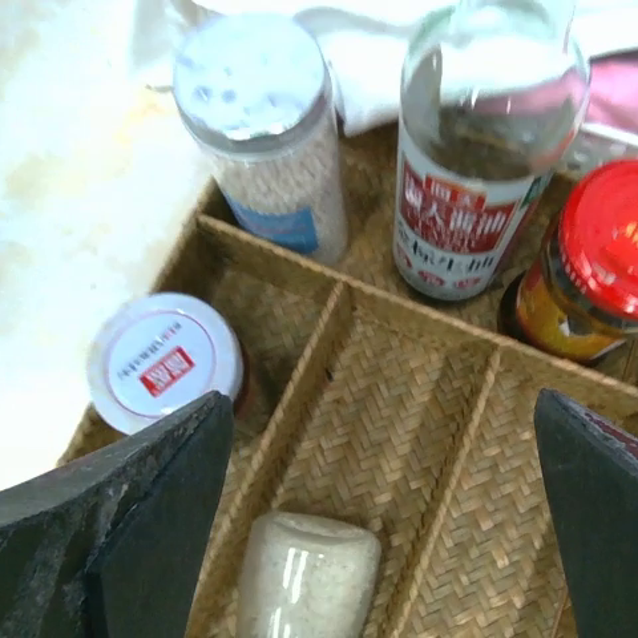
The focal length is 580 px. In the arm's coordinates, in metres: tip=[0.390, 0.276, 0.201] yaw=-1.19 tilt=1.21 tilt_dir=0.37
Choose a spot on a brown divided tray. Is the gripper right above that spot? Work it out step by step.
Brown divided tray: pixel (392, 448)
Spot straight below the gripper: (378, 467)
Offset right in the picture ≈ 0.008 m
Offset up in the picture ≈ 0.011 m
Picture right, in the arm's axes = (cos(yaw), sin(yaw)) = (cos(-1.19), sin(-1.19)) = (0.372, -0.928)
Picture up, in the arm's axes = (-sin(yaw), cos(yaw)) = (0.928, 0.372)
Move = offset right × picture right + offset up × picture up = 0.008 × (0.372, -0.928) + 0.011 × (0.928, 0.372) = (0.013, -0.003) m
Target = tip + move = (0.390, 0.276) + (0.013, -0.003) = (0.403, 0.273) m
Length of the move = √(0.013² + (-0.003)²) = 0.013 m
Lined up (within 0.02 m)? 0.013 < 0.02, so yes
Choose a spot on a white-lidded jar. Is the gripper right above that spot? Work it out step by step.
White-lidded jar: pixel (165, 352)
Spot straight below the gripper: (378, 467)
Offset right in the picture ≈ -0.089 m
Offset up in the picture ≈ 0.036 m
Picture right, in the arm's axes = (cos(yaw), sin(yaw)) = (cos(-1.19), sin(-1.19)) = (0.372, -0.928)
Picture up, in the arm's axes = (-sin(yaw), cos(yaw)) = (0.928, 0.372)
Move = offset right × picture right + offset up × picture up = -0.089 × (0.372, -0.928) + 0.036 × (0.928, 0.372) = (0.000, 0.096) m
Target = tip + move = (0.390, 0.276) + (0.000, 0.096) = (0.390, 0.372) m
Length of the move = √(0.000² + 0.096²) = 0.096 m
Lined up (within 0.02 m)? 0.096 ≥ 0.02, so no
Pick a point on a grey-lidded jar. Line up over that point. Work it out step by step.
Grey-lidded jar: pixel (251, 83)
Spot straight below the gripper: (378, 467)
Offset right in the picture ≈ -0.050 m
Offset up in the picture ≈ 0.121 m
Picture right, in the arm's axes = (cos(yaw), sin(yaw)) = (cos(-1.19), sin(-1.19)) = (0.372, -0.928)
Picture up, in the arm's axes = (-sin(yaw), cos(yaw)) = (0.928, 0.372)
Move = offset right × picture right + offset up × picture up = -0.050 × (0.372, -0.928) + 0.121 × (0.928, 0.372) = (0.094, 0.091) m
Target = tip + move = (0.390, 0.276) + (0.094, 0.091) = (0.484, 0.367) m
Length of the move = √(0.094² + 0.091²) = 0.131 m
Lined up before moving (within 0.02 m)? 0.131 ≥ 0.02, so no
